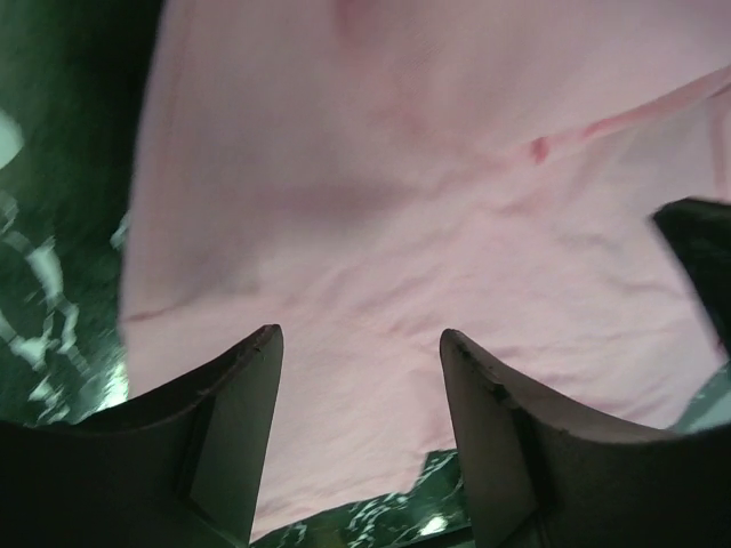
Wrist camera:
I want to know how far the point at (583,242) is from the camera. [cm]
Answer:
24.5 cm.
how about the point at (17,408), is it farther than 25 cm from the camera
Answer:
No.
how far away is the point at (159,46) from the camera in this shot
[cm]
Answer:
11.0 cm.
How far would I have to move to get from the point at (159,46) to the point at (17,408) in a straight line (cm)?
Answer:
13.2 cm.
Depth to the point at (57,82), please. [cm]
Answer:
10.6 cm.
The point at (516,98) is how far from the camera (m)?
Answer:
0.168 m.
